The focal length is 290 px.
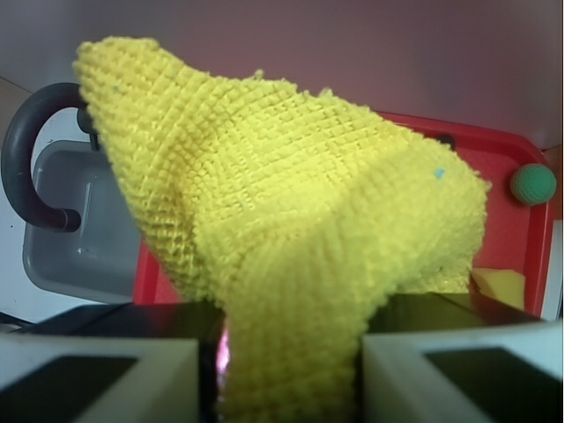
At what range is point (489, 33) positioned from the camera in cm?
17.3

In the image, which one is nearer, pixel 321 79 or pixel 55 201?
pixel 321 79

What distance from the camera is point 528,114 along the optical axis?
0.24 meters

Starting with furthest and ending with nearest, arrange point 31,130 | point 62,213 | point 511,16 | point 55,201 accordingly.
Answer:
1. point 55,201
2. point 62,213
3. point 31,130
4. point 511,16

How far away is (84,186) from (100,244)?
82 millimetres

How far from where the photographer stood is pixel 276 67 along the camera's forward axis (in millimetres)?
252

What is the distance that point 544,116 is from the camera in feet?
0.77

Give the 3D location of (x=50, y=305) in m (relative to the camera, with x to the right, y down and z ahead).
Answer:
(-0.296, 0.122, 0.375)

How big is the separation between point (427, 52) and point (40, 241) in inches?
18.38

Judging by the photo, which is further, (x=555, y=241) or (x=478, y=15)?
(x=555, y=241)

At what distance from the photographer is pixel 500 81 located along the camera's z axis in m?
0.21

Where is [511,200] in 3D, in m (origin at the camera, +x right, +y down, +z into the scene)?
(0.253, -0.016, 0.284)

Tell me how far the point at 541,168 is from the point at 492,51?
0.16 m

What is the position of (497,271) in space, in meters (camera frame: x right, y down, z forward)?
(0.218, 0.053, 0.261)

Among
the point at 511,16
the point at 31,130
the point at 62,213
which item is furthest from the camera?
the point at 62,213

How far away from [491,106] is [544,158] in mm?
99

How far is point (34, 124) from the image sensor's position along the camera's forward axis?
211 millimetres

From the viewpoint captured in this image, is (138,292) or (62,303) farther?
(62,303)

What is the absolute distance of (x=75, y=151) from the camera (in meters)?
0.34

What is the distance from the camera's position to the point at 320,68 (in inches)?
9.57

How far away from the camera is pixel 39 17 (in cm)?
23.4

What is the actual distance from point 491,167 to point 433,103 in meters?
0.10

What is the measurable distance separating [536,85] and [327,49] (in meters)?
0.17
